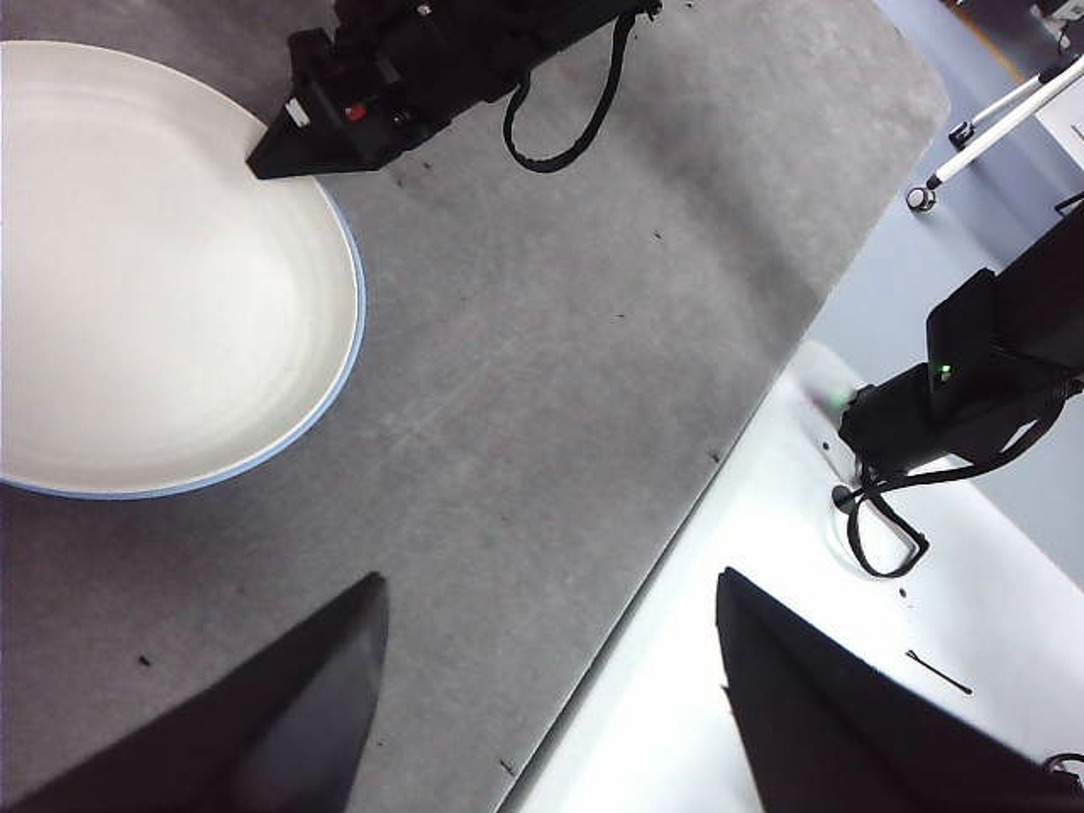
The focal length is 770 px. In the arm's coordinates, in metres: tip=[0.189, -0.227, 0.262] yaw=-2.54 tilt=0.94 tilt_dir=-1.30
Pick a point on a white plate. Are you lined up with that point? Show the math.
White plate: at (153, 290)
Where the gripper would land, going straight down: (319, 747)
Gap right in the picture ≈ -0.099 m
Gap up in the picture ≈ 0.169 m
Picture right, in the arm's axes = (cos(yaw), sin(yaw)) = (cos(-2.54), sin(-2.54)) = (-0.824, -0.566)
Picture up, in the arm's axes = (-sin(yaw), cos(yaw)) = (0.566, -0.824)
Move = gap right × picture right + gap up × picture up = -0.099 × (-0.824, -0.566) + 0.169 × (0.566, -0.824) = (0.177, -0.083) m
Target = tip + move = (0.189, -0.227) + (0.177, -0.083) = (0.366, -0.310) m
Distance to move = √(0.177² + (-0.083)²) = 0.195 m
Lined up (within 0.02 m)? 0.195 ≥ 0.02, so no
